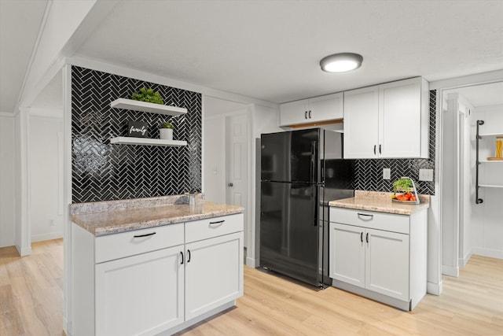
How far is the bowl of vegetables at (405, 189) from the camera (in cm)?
304.3
